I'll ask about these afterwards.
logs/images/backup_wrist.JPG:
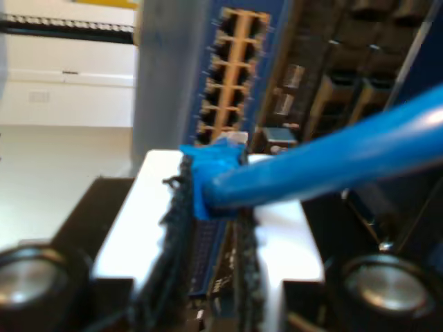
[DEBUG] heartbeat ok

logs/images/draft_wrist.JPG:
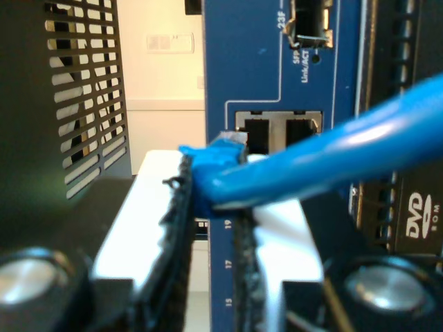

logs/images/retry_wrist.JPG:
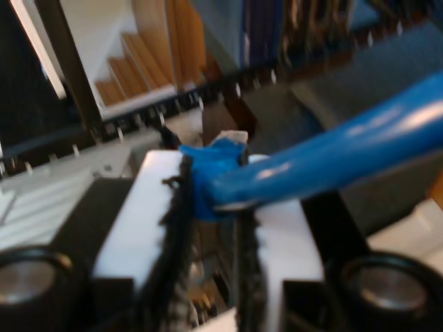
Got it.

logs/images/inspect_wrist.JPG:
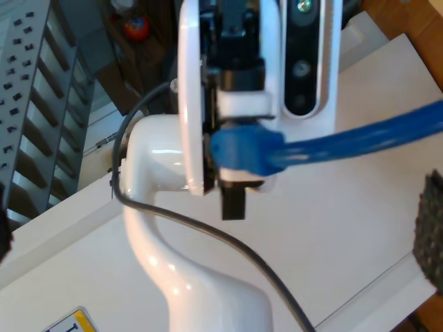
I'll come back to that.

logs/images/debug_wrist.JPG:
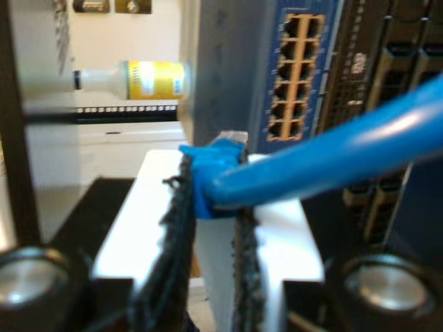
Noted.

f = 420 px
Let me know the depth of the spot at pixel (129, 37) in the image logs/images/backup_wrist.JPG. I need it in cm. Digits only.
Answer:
84.9
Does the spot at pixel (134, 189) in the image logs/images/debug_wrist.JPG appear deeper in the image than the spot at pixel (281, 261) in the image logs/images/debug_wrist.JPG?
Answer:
Yes
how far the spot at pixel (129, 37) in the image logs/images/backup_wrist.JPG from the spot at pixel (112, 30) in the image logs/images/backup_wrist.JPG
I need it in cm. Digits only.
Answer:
3.5
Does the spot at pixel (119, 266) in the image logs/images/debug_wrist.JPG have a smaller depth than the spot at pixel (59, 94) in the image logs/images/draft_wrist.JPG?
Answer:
Yes
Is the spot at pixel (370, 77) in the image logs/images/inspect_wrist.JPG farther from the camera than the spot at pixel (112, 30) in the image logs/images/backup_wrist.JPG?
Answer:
Yes
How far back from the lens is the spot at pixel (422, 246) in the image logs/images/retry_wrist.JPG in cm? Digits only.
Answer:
174.5
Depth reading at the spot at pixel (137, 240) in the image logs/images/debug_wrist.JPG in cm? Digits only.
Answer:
7.4
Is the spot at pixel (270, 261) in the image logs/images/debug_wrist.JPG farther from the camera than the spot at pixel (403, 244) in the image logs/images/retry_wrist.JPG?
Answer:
No
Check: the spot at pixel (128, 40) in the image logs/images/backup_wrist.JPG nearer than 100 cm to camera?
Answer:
Yes
